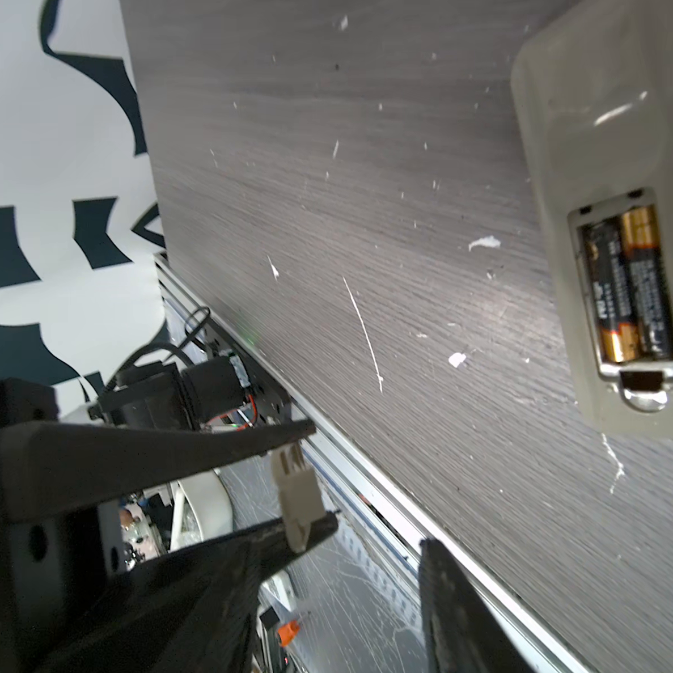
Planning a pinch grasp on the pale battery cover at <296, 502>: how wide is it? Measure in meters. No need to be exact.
0.01
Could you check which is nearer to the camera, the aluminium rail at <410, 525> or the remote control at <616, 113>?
remote control
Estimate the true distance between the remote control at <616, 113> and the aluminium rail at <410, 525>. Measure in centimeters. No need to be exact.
26
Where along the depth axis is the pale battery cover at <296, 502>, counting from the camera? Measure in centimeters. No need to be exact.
9
